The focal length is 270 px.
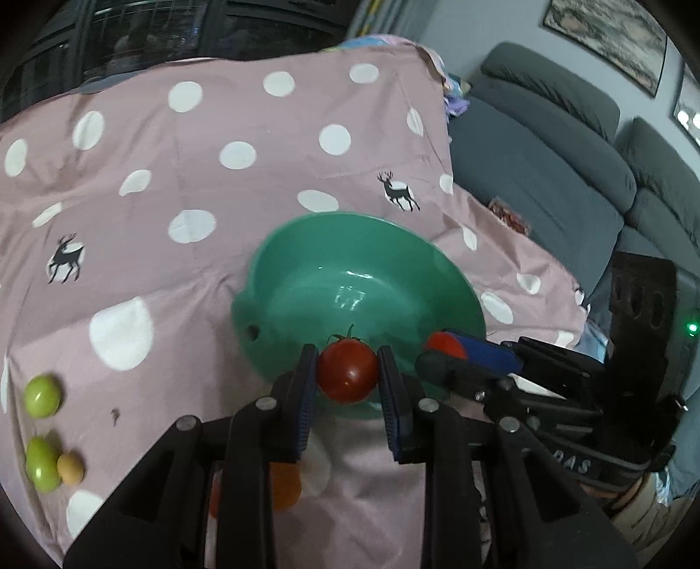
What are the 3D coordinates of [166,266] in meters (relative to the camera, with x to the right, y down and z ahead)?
(-0.210, -0.022, 0.253)

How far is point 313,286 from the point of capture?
287 millimetres

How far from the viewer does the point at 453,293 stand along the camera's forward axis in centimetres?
26.6

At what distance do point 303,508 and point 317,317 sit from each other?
7.15 inches

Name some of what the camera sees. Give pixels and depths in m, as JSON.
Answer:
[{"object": "grey sofa", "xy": [547, 153], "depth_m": 0.576}, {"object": "red tomato", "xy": [348, 372], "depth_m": 0.105}, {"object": "green bowl", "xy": [306, 272], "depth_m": 0.286}, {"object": "orange fruit", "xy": [284, 486], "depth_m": 0.131}]

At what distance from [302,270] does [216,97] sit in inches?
16.44

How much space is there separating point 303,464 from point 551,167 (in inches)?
34.33

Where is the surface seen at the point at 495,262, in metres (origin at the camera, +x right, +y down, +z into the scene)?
(0.313, -0.049, 0.519)

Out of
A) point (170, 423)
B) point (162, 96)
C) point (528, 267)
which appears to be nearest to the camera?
point (170, 423)

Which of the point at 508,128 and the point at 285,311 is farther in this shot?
the point at 508,128

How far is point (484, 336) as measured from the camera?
0.205 meters

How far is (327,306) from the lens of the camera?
28.4 centimetres

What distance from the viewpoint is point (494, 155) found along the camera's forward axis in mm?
604

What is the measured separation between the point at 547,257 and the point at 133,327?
0.767 m

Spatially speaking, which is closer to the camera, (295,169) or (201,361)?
(201,361)

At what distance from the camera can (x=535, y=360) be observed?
0.457 ft

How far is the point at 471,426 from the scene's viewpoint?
7.1 centimetres

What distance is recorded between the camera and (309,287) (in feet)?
0.931
